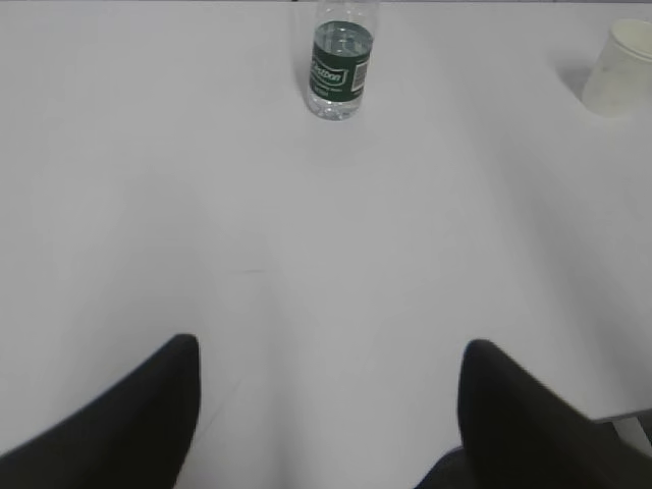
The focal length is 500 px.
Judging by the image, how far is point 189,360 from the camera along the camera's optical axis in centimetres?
10.9

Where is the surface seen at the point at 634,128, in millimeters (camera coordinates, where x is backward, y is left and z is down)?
(-561, -342, -110)

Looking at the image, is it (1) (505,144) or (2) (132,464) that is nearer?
(2) (132,464)

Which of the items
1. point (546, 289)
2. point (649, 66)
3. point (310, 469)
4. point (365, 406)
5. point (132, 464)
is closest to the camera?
point (132, 464)

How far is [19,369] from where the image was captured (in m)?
0.336

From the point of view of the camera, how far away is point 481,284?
41.1cm

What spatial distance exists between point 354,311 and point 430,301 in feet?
0.205

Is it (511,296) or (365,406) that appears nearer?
(365,406)

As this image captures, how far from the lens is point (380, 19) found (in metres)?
0.661

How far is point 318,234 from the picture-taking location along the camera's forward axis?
42.8 centimetres

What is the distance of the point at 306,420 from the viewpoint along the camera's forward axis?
0.331 metres

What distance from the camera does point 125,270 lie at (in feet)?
1.277

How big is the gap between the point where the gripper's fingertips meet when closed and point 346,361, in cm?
24.8

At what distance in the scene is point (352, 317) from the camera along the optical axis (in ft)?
1.251

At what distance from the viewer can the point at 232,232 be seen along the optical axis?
1.383 feet

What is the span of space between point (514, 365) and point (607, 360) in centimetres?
32.9

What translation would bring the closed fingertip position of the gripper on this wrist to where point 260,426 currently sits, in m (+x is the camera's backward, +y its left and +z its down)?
(-0.206, 0.045, 0.097)

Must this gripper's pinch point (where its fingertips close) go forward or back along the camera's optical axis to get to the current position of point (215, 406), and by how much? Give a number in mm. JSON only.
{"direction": "forward", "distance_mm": 211}

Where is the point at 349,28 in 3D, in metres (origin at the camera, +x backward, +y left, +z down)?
(-0.448, -0.021, -0.178)

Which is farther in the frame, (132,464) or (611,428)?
(611,428)

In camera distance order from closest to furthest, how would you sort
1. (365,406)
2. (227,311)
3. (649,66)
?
(365,406)
(227,311)
(649,66)

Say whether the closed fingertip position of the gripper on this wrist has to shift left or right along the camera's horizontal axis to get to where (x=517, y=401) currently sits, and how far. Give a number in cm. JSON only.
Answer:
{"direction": "right", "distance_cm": 3.2}

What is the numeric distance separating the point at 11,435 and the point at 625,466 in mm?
348

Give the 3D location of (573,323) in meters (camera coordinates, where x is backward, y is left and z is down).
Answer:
(-0.395, -0.193, 0.075)

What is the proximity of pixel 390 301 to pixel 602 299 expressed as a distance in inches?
6.91

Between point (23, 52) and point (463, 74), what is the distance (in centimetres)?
49.2

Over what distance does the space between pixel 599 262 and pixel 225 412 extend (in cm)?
33.3
